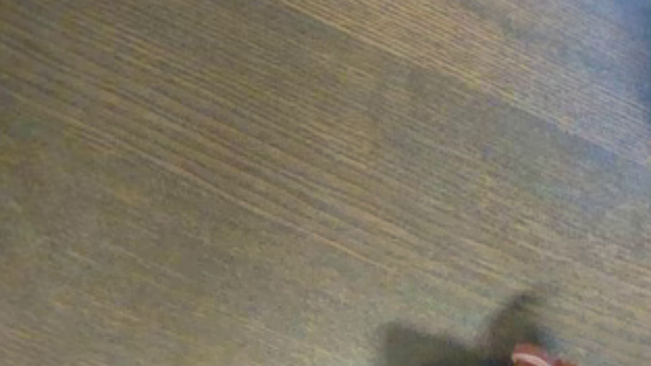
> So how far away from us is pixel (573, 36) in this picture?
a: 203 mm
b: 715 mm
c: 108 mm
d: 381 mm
d
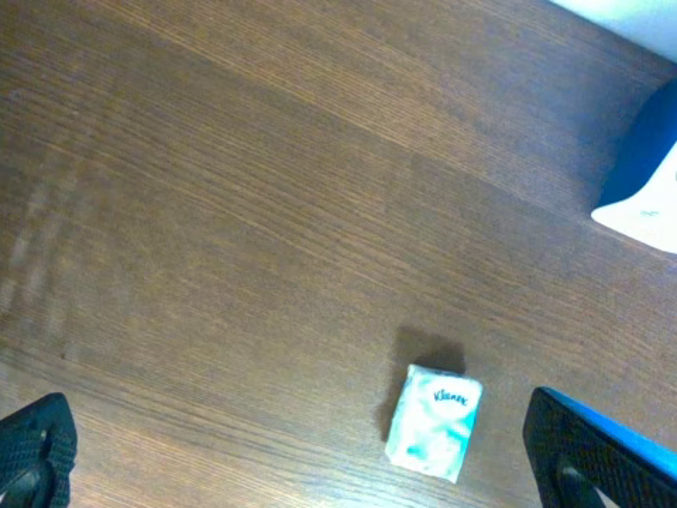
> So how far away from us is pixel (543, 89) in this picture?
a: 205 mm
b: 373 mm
b
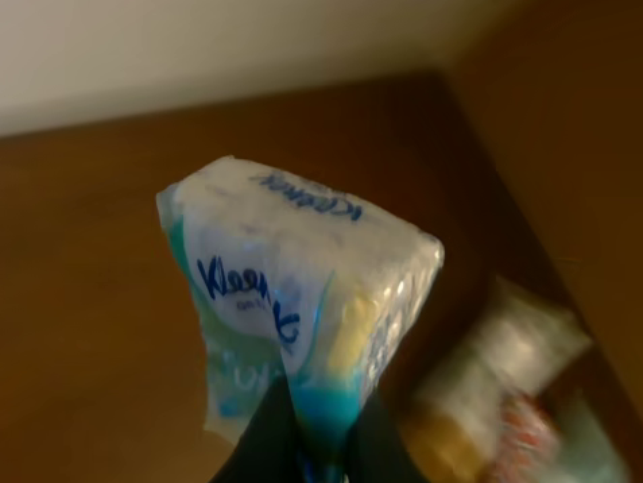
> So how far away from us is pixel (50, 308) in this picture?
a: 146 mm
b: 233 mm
b
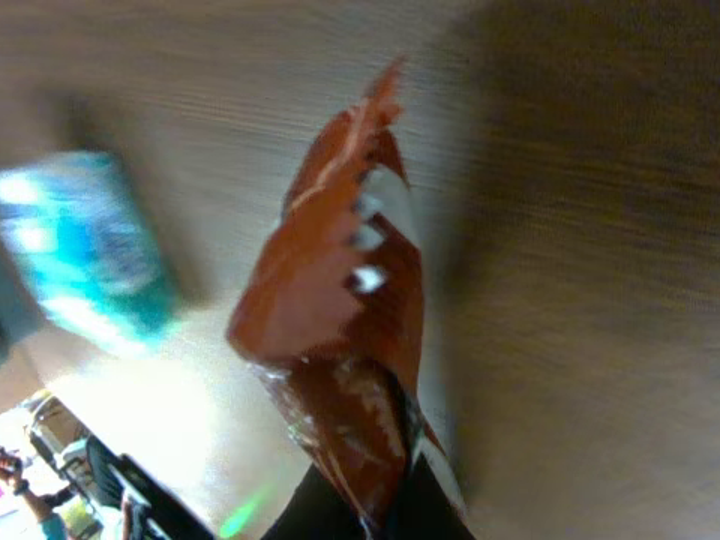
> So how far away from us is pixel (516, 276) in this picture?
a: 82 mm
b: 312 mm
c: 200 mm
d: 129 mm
a
